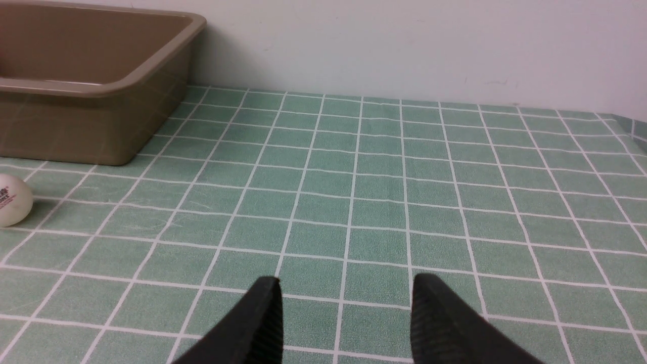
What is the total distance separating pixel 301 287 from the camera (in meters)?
0.319

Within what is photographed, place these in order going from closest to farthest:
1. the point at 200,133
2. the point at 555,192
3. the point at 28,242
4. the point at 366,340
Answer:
the point at 366,340
the point at 28,242
the point at 555,192
the point at 200,133

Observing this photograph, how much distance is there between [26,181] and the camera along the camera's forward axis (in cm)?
40.6

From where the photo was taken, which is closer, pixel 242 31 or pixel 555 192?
pixel 555 192

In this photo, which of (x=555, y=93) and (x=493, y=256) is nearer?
(x=493, y=256)

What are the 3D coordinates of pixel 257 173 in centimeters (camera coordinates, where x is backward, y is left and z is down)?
(-43.3, 7.2, -1.6)

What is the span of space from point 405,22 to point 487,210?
0.831ft

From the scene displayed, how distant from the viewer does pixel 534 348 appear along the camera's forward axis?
0.287 metres

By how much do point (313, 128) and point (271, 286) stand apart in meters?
0.418

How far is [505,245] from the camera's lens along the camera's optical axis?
1.194 ft

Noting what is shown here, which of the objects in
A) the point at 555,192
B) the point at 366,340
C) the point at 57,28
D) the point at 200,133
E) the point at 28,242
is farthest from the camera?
the point at 57,28

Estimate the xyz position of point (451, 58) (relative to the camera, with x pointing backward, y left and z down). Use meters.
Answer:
(-0.552, -0.141, -0.158)

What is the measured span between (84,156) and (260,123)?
180 mm

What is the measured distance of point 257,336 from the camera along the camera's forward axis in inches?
3.41

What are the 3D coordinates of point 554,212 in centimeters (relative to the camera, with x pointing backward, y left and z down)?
(-40.2, -19.3, 2.0)

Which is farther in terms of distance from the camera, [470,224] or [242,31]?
[242,31]

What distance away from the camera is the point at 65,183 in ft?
1.331

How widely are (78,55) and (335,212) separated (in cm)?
38.8

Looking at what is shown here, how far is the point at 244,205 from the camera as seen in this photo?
1.287ft

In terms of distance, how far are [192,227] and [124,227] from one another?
0.053 metres

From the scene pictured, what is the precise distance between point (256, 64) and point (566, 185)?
379 mm

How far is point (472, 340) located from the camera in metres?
0.083

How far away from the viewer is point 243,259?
0.339 metres
